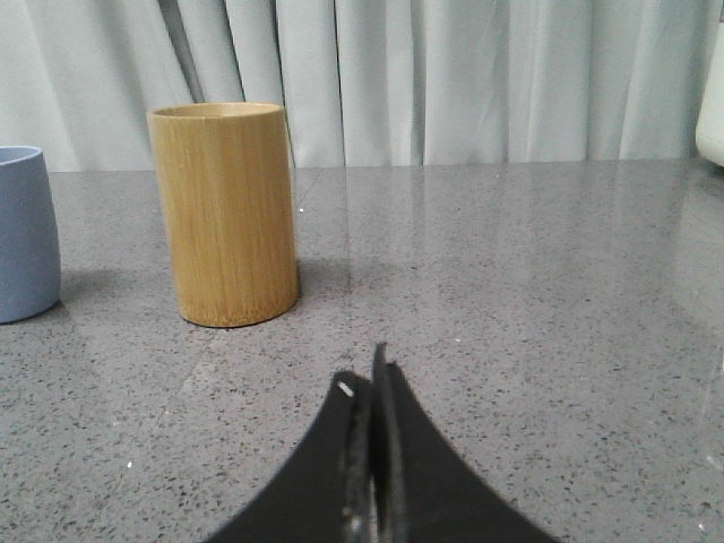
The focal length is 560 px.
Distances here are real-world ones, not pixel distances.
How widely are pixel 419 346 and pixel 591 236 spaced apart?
23.7cm

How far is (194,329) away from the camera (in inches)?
13.87

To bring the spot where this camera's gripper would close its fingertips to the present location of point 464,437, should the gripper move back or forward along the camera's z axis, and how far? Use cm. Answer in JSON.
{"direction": "forward", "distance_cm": 13.3}

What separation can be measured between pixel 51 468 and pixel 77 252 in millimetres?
295

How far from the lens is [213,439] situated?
0.256 metres

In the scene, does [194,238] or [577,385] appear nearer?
[577,385]

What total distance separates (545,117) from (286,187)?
0.484 m

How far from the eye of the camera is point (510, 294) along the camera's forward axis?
38.0 centimetres

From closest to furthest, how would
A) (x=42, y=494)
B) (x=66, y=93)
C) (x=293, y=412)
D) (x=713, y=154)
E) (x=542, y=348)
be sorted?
1. (x=42, y=494)
2. (x=293, y=412)
3. (x=542, y=348)
4. (x=713, y=154)
5. (x=66, y=93)

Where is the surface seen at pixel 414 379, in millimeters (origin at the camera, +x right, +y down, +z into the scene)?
(29, 64, 292)

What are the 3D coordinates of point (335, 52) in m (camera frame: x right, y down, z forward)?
(-0.029, -0.263, 0.716)

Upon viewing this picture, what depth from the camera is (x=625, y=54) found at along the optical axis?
68.9 cm

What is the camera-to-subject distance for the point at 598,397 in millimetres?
272

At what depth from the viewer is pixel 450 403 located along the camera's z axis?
273 millimetres

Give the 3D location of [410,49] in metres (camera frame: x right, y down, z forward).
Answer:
(0.066, -0.266, 0.713)

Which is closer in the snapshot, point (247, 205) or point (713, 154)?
point (247, 205)

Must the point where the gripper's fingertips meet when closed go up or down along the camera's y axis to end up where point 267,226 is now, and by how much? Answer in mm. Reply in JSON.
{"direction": "up", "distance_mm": 51}

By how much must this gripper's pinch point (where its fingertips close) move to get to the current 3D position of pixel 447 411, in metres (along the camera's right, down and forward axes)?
(0.040, 0.041, 0.151)

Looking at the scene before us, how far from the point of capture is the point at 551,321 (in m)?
0.344

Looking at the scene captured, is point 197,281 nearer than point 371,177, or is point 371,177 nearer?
point 197,281

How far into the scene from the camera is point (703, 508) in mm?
208

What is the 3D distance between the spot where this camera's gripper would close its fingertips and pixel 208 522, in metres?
0.131

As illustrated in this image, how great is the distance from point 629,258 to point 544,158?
0.338 m

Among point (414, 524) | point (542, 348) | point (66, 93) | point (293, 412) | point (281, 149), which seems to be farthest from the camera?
point (66, 93)

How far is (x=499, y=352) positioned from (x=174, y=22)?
2.016 feet

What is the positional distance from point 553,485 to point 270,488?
0.182m

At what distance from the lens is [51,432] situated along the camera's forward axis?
26.6 centimetres
